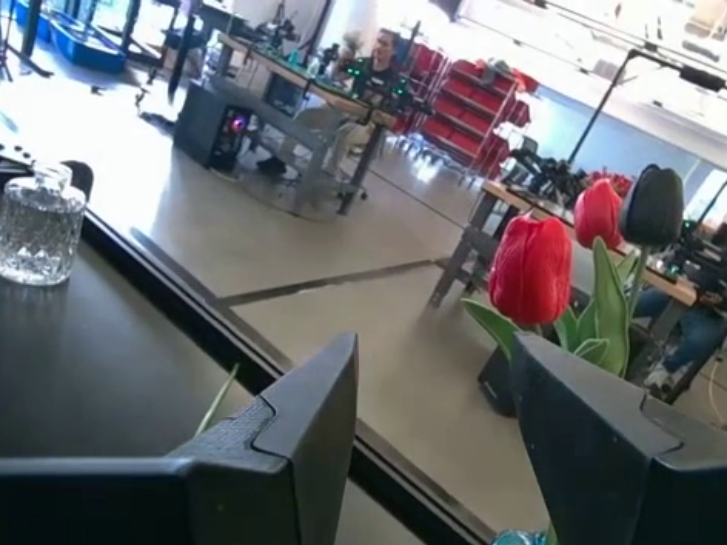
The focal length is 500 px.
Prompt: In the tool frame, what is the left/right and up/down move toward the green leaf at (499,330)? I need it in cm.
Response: 3 centimeters to the right, then 4 centimeters down

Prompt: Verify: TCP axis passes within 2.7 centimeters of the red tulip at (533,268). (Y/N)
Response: N

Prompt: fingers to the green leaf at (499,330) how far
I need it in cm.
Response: 11 centimeters

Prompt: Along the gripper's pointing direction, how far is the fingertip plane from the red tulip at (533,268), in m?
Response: 0.08 meters

